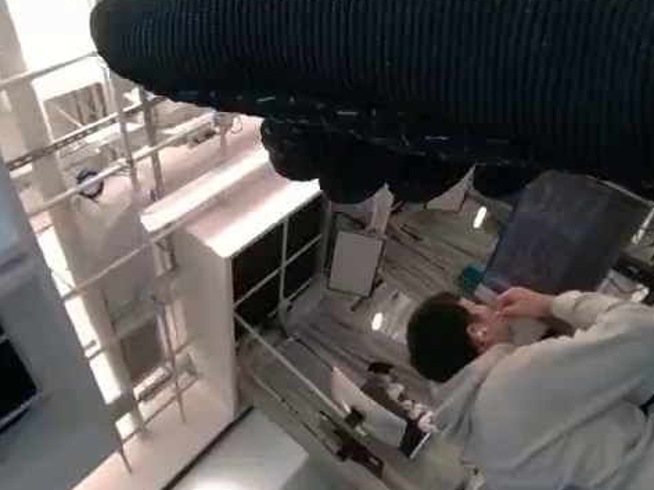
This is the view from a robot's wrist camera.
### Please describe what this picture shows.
The picture shows a tilted view of an indoor workspace with a dark-haired person in a light grey top, a dark screen, white furniture and metal framing, beneath a large dark ribbed object at the top.

### From the camera, how far is the point seen at (534, 396)?
~961 millimeters.

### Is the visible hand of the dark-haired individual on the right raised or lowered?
Raised to the face

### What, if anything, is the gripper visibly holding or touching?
The gripper is not visibly holding or touching anything.

